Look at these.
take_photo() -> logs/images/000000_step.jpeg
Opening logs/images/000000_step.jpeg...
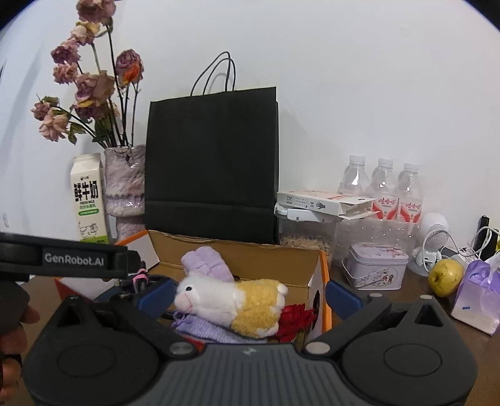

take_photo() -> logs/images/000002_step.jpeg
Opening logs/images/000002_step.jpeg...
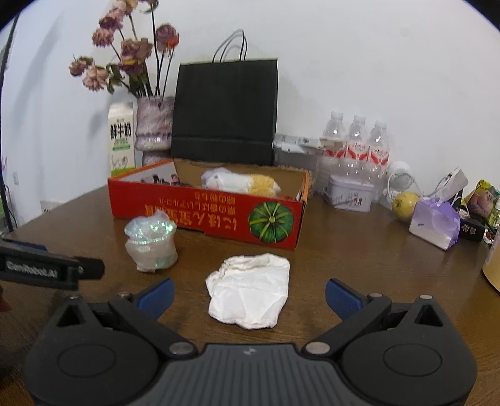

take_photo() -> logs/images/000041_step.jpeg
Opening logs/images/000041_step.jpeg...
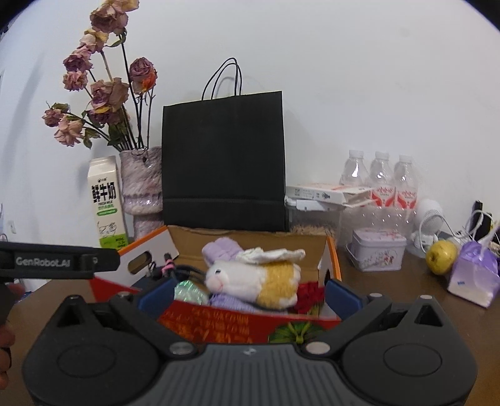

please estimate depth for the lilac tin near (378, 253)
It's roughly 38.6 cm from the lens.
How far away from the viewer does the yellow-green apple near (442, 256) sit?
Approximately 32.1 cm.
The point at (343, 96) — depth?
43.7 cm from the camera.
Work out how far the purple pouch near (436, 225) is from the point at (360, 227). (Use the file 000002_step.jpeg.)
Around 16.3 cm, point to point.
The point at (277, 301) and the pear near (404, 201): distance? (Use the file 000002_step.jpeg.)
Approximately 40.2 cm.
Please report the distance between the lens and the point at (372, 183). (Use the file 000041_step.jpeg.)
It's roughly 45.4 cm from the lens.
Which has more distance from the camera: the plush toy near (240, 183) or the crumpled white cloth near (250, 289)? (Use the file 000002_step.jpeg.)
The plush toy is more distant.
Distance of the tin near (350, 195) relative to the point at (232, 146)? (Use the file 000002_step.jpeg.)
About 29.1 cm, straight-line.
